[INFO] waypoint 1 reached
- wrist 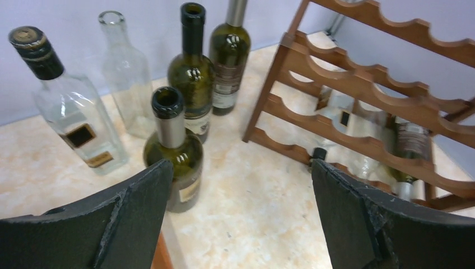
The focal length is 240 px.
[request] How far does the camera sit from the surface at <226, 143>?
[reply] about 53.2 cm
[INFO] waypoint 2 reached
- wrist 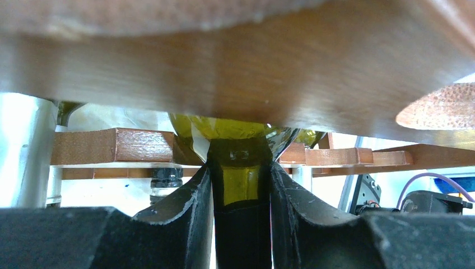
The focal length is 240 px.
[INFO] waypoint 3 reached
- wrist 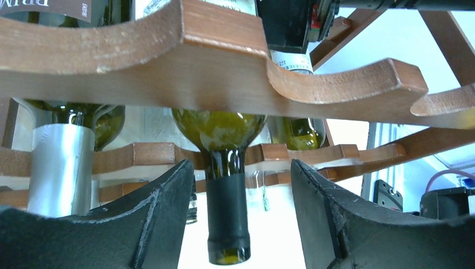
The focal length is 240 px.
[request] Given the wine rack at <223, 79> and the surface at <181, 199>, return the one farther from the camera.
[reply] the surface at <181, 199>
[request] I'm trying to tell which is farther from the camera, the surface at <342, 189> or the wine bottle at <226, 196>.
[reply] the wine bottle at <226, 196>
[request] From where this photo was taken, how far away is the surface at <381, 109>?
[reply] about 12.6 cm
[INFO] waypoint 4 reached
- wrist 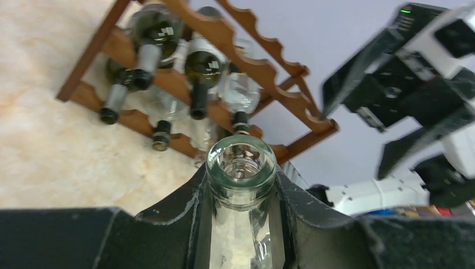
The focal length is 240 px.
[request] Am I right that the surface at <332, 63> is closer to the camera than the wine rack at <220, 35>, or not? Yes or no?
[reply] no
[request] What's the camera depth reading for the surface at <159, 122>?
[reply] about 45.1 cm
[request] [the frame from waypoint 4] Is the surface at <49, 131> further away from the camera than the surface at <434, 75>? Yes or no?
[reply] yes
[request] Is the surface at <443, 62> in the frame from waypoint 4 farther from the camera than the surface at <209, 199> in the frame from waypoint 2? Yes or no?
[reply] yes
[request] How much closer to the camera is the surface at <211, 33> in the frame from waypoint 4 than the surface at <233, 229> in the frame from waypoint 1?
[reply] 11.8 cm
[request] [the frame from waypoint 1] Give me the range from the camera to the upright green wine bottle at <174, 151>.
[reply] about 26.9 cm
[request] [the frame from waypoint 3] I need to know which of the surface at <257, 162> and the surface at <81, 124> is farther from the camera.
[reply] the surface at <257, 162>
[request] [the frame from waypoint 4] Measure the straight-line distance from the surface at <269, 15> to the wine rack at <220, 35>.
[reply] about 47.7 cm
